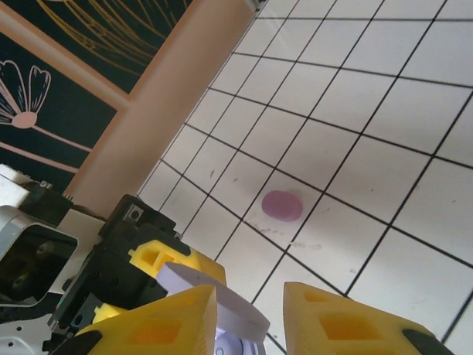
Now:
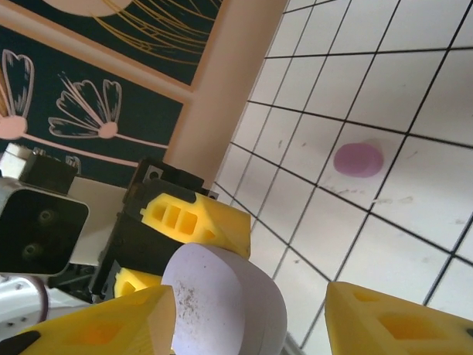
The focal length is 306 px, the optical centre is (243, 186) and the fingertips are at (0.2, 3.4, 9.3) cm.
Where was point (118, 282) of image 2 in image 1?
[98, 317]
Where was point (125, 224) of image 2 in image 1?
[104, 259]
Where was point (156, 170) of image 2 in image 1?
[137, 210]
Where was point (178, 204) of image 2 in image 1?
[171, 254]
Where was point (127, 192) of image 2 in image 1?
[106, 225]
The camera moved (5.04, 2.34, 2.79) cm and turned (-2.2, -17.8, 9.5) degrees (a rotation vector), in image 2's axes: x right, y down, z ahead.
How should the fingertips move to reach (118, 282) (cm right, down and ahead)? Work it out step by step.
Match in image 1: (98, 317)
Lens distortion: small
Without the rotation = (98, 317) rotated by (2.2, 17.8, -9.5) degrees = (223, 306)
Disparity in x = 223 - 118 = 105 px
Pixels from centre = 223 - 243 = -20 px
Depth = (focal length · move right - pixels from centre · move ahead) / disparity = (306 · 5.04 - (-20) · 2.79) / 105 = (1542.24 - (-55.8)) / 105 = 1598.04 / 105 = 15.2 cm
Right of the camera = (x - centre x) · depth / focal length = (118 - 243) · 15.2 / 306 = -6.2 cm
Down from the camera = (y - centre y) · depth / focal length = (282 - 186) · 15.2 / 306 = 4.8 cm
From the fingertips = (right, down, depth) - fingertips = (-6.2, 4.8, 15.2) - (0.2, 3.4, 9.3) = (-6.4, 1.4, 5.9) cm
Between the fingers? no
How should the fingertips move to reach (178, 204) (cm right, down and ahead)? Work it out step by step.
Match in image 1: (171, 254)
Lens distortion: small
Without the rotation = (171, 254) rotated by (2.2, 17.8, -9.5) degrees = (278, 243)
Disparity in x = 278 - 178 = 100 px
Pixels from centre = 278 - 243 = 35 px
Depth = (focal length · move right - pixels from centre · move ahead) / disparity = (306 · 5.04 - 35 · 2.79) / 100 = (1542.24 - 97.65) / 100 = 1444.59 / 100 = 14.4 cm
Right of the camera = (x - centre x) · depth / focal length = (178 - 243) · 14.4 / 306 = -3.1 cm
Down from the camera = (y - centre y) · depth / focal length = (204 - 186) · 14.4 / 306 = 0.8 cm
From the fingertips = (right, down, depth) - fingertips = (-3.1, 0.8, 14.4) - (0.2, 3.4, 9.3) = (-3.3, -2.6, 5.1) cm
Between the fingers? no
